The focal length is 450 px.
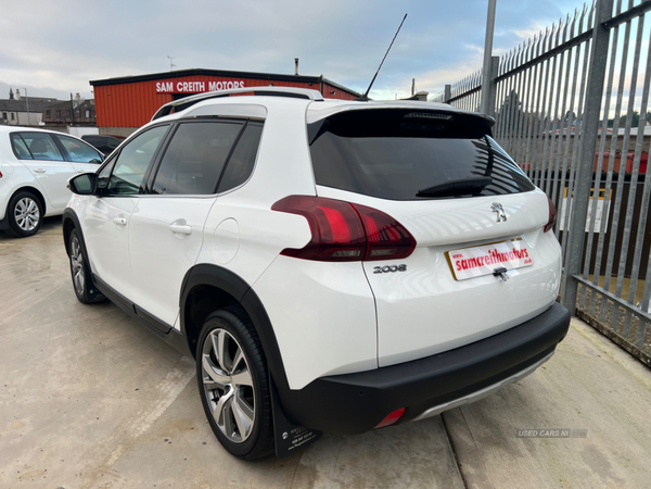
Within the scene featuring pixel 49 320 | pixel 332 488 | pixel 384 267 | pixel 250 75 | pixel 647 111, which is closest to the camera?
pixel 384 267

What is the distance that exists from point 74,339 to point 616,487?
3.68 metres

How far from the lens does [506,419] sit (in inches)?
99.7

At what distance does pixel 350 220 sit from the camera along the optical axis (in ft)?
5.42

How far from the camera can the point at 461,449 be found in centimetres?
229

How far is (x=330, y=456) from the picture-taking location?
223 centimetres

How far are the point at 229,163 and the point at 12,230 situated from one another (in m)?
6.84

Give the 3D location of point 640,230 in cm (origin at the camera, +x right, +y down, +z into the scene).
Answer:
(223, -10, 315)

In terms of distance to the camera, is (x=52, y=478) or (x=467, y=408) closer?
(x=52, y=478)

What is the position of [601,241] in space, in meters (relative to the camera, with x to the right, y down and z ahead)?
(2.24, -0.02, 3.61)

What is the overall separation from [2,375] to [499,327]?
316 cm

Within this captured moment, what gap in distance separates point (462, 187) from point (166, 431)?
200cm

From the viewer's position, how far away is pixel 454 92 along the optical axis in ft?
25.5

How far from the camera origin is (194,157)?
8.40ft

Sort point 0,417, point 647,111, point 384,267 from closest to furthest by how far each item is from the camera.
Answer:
point 384,267 < point 0,417 < point 647,111

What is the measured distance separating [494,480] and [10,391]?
113 inches

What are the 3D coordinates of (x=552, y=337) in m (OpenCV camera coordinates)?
(1.08, 0.44, 2.12)

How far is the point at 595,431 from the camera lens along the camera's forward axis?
96.1 inches

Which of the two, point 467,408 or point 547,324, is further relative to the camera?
point 467,408

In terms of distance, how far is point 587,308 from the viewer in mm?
4082

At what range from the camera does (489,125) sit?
95.1 inches

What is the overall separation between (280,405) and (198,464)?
675mm

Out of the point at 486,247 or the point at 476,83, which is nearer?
the point at 486,247
